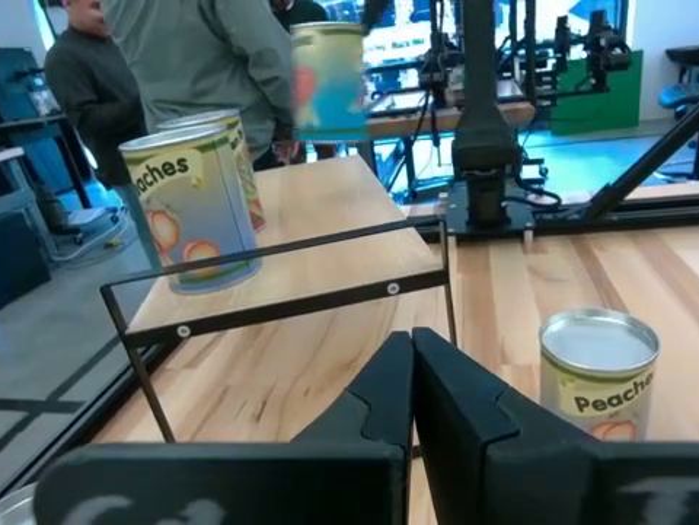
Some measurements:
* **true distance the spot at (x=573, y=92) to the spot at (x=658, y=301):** 156 cm
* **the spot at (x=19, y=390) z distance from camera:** 197 cm
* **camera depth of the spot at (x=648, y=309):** 46 cm
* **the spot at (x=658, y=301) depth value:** 47 cm
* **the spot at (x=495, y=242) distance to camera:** 66 cm
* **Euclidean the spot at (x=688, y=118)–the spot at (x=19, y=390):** 238 cm
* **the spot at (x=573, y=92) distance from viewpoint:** 177 cm
